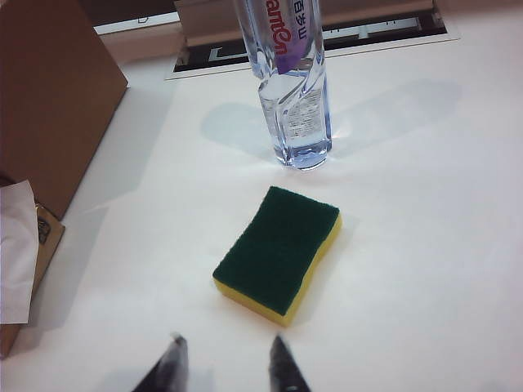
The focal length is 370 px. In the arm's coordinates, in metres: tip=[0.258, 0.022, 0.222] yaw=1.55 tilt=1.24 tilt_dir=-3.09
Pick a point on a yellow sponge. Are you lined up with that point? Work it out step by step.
Yellow sponge: at (279, 248)
Going straight down, the gripper lands: below the image
Gap right in the image ≈ -0.019 m
Gap up in the image ≈ 0.128 m
Image right, in the arm's axes = (cos(yaw), sin(yaw)) = (cos(1.55), sin(1.55)) = (0.021, 1.000)
Image up, in the arm's axes = (-sin(yaw), cos(yaw)) = (-1.000, 0.021)
Move = gap right × image right + gap up × image up = -0.019 × (0.021, 1.000) + 0.128 × (-1.000, 0.021) = (-0.128, -0.016) m
New position = tip + move = (0.258, 0.022) + (-0.128, -0.016) = (0.130, 0.006) m
Length of the move = √((-0.128)² + (-0.016)²) = 0.129 m
Lined up (within 0.02 m)? 0.129 ≥ 0.02, so no
